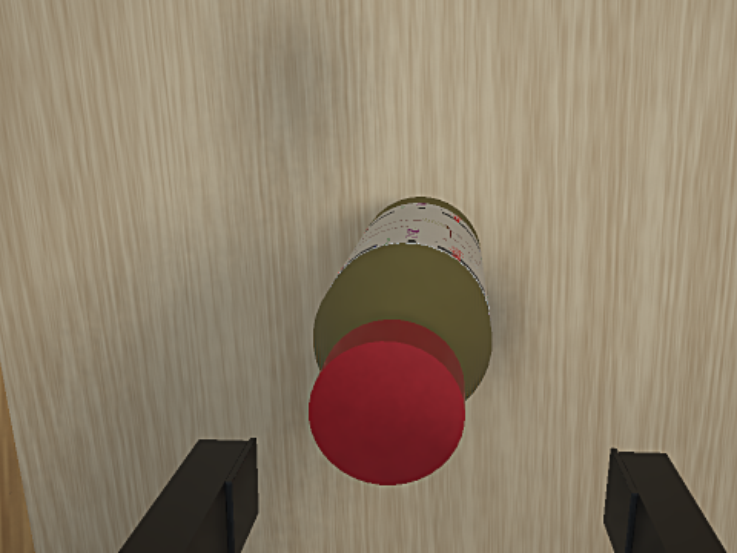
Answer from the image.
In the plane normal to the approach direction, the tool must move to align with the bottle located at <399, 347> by 0.2 in left and 1.0 in up.
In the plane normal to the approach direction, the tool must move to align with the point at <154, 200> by 4.1 in left and 1.3 in up.
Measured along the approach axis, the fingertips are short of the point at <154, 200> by 5.5 in.
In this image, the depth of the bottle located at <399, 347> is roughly 5.3 in.
